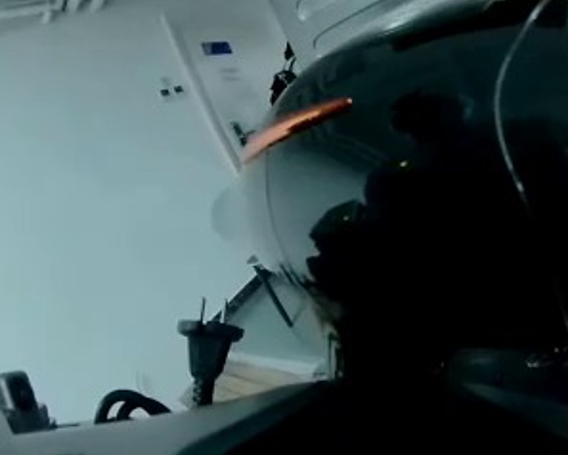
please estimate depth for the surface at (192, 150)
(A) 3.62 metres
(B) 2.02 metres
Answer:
B
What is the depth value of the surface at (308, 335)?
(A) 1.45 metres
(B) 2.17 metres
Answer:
A
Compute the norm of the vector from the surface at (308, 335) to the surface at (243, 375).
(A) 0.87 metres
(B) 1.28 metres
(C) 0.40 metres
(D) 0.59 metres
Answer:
D
